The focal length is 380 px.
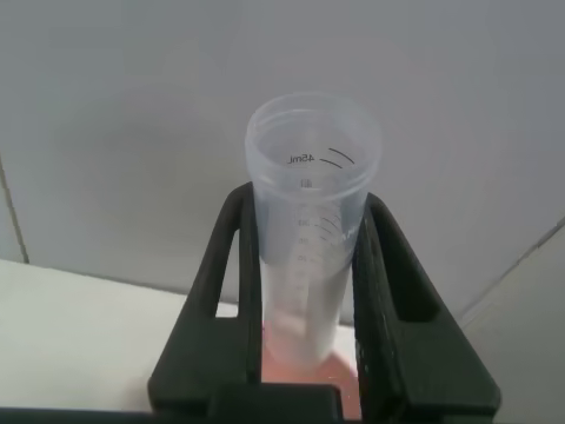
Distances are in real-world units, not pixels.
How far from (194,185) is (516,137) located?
20.7 centimetres

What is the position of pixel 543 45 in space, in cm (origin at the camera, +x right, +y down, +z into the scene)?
(13.4, -8.6, 20.0)

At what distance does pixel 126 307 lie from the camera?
325 millimetres

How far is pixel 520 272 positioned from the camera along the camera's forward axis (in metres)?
0.322

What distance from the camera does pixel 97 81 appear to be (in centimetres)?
21.5

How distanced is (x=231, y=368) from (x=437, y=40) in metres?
0.196

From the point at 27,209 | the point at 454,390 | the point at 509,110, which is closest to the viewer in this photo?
the point at 454,390

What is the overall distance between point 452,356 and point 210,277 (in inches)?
2.12

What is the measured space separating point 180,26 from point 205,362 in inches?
7.03

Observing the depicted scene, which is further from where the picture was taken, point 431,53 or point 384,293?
point 431,53

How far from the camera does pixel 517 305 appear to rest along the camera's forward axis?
1.158 feet

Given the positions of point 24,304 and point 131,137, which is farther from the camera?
point 24,304

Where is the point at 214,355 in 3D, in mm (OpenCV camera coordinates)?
(-13, 28, 73)

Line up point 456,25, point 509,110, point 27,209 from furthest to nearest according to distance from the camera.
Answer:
1. point 27,209
2. point 509,110
3. point 456,25

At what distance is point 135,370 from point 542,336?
1.266ft

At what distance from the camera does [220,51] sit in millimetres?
203

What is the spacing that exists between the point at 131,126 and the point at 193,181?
2.11 inches

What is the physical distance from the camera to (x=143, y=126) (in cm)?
23.4

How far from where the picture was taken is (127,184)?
0.264 m

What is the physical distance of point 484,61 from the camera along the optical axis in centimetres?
20.6

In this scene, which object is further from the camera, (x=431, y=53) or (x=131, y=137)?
(x=131, y=137)

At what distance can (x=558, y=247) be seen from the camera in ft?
0.989

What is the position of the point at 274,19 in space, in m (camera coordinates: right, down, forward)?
(-0.004, -0.097, 0.193)
